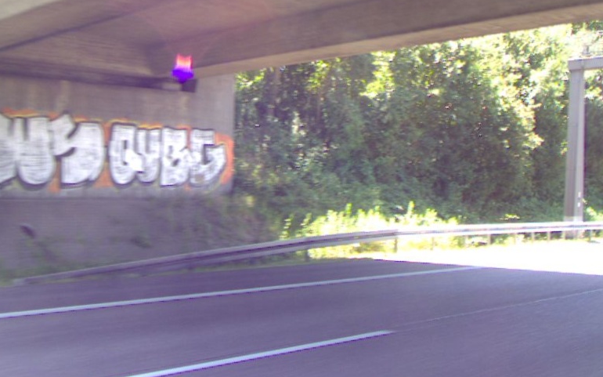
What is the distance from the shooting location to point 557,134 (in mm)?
42420

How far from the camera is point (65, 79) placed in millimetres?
21747

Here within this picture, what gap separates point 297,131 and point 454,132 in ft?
23.0

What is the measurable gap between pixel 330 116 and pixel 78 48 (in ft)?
44.4

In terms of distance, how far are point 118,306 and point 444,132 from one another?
2642 cm

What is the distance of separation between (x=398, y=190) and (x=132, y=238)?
14.3 m

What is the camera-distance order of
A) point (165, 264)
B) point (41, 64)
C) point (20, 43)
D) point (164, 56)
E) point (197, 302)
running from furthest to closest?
point (164, 56) → point (41, 64) → point (20, 43) → point (165, 264) → point (197, 302)

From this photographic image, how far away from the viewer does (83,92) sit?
22.2 metres

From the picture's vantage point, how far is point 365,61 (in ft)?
108

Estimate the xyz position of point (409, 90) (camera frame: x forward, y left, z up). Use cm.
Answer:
(3321, -428, 385)

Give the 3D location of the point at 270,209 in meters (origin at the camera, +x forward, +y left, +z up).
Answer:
(25.47, 1.05, -0.65)

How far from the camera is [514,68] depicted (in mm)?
37618

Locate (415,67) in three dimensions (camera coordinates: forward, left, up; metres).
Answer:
(34.01, -4.60, 4.84)

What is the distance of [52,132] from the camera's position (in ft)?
70.3

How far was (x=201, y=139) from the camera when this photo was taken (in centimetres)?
2589

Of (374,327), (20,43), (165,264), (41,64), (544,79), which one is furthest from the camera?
(544,79)

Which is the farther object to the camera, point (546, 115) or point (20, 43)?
point (546, 115)

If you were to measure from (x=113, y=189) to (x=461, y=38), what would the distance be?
17.8m

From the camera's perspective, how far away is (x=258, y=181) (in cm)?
2760

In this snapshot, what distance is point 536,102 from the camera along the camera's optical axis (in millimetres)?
36639

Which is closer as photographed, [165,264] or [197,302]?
[197,302]

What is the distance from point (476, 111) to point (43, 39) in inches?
781

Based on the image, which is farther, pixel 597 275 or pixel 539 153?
pixel 539 153
